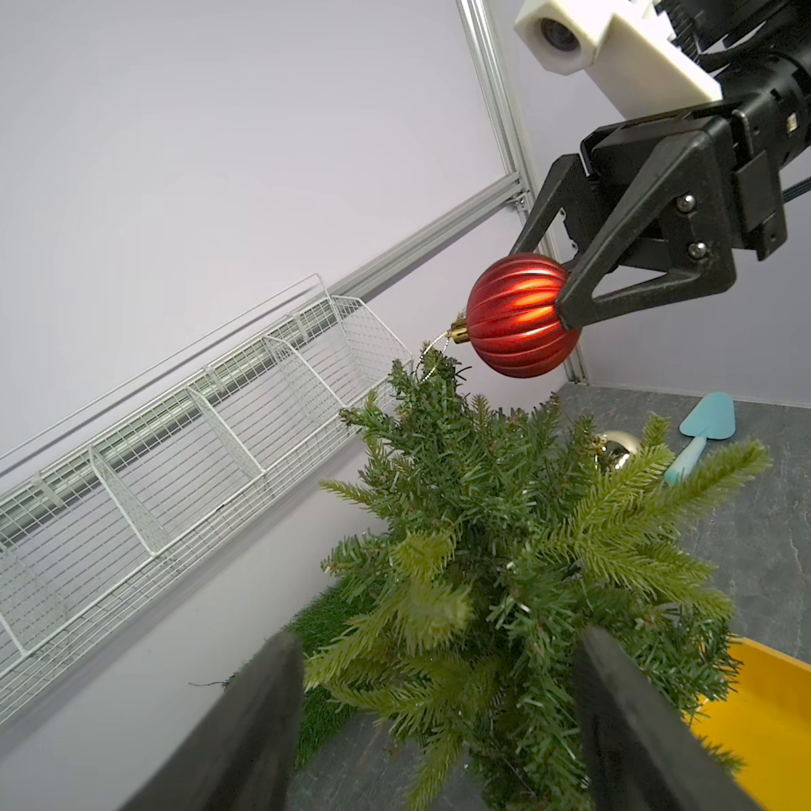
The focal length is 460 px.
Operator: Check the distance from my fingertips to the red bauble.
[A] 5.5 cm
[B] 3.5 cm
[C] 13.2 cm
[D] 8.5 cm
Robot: [C] 13.2 cm
